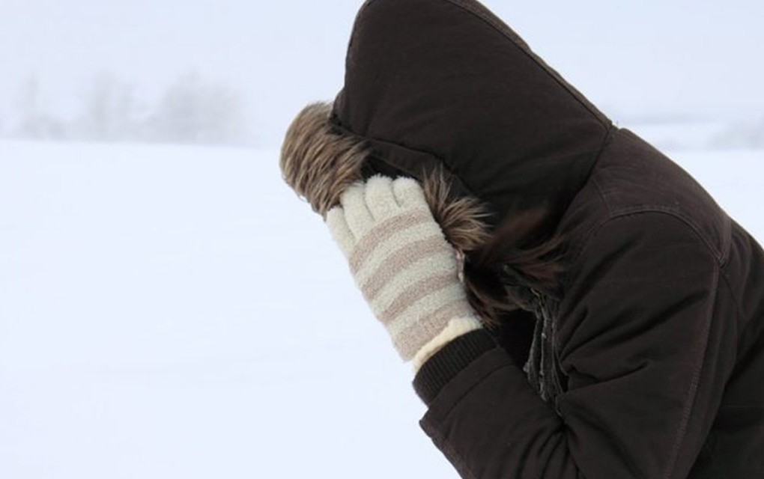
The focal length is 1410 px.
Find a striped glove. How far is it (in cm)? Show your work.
Position in the image: (403, 264)
Opposite edges: (361, 183), (443, 343)
Size in pixels = √((443 − 361)² + (343 − 183)²) = 180 px
Physical size ≈ 16.4 cm
Depth = focal length × physical size / size in pixels = 1410 × 16.4 / 180 = 128.5 cm
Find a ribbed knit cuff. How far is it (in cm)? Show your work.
Position in the image: (451, 363)
Opposite edges: (416, 391), (488, 332)
Size in pixels = √((488 − 416)² + (391 − 332)²) = 93 px
Physical size ≈ 8.4 cm
Depth = focal length × physical size / size in pixels = 1410 × 8.4 / 93 = 127.4 cm
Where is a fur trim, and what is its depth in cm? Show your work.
Position in the image: (454, 213)
Opposite edges: (287, 133), (552, 289)
Size in pixels = √((552 − 287)² + (289 − 133)²) = 308 px
Physical size ≈ 28.6 cm
Depth = focal length × physical size / size in pixels = 1410 × 28.6 / 308 = 130.9 cm
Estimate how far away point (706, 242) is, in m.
1.204
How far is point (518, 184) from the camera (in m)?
1.278
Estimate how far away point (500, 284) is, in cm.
134.5
